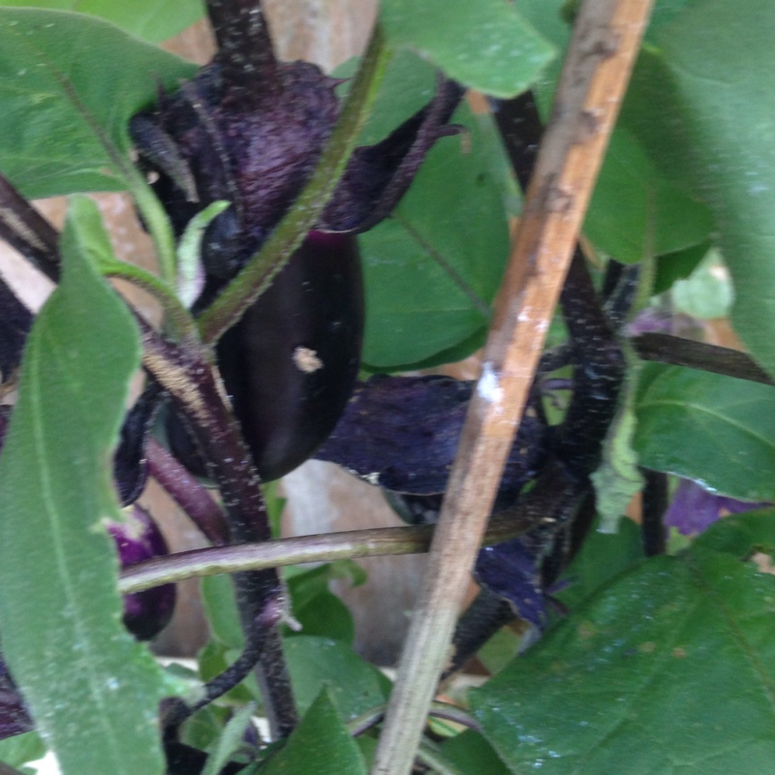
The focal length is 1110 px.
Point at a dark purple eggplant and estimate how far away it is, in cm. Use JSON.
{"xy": [296, 354], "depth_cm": 34.2}
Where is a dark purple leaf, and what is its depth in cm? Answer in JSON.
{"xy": [419, 436], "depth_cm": 38.6}
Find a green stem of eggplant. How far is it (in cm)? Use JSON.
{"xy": [304, 550], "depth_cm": 32.1}
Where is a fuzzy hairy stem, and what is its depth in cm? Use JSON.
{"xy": [235, 501], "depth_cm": 33.6}
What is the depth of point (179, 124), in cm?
33.1
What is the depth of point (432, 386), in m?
0.40
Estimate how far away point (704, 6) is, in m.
0.30
